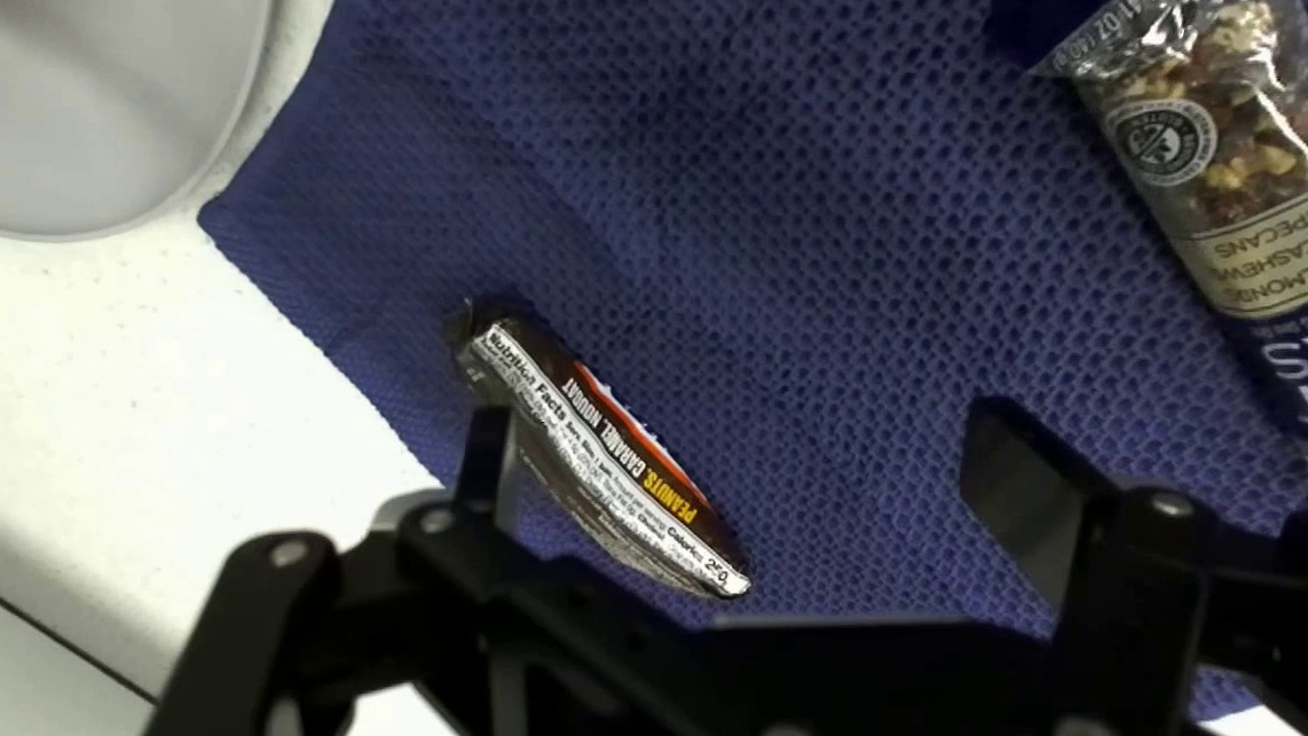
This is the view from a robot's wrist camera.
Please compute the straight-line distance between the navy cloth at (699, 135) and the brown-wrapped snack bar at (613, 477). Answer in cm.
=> Approximately 10 centimeters.
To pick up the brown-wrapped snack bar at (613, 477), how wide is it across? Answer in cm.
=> Around 3 centimeters, I'd say.
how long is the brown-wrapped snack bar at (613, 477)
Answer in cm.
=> It comes to about 12 centimeters.
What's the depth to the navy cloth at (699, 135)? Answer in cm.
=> About 21 centimeters.
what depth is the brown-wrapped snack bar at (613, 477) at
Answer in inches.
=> Roughly 10 inches.
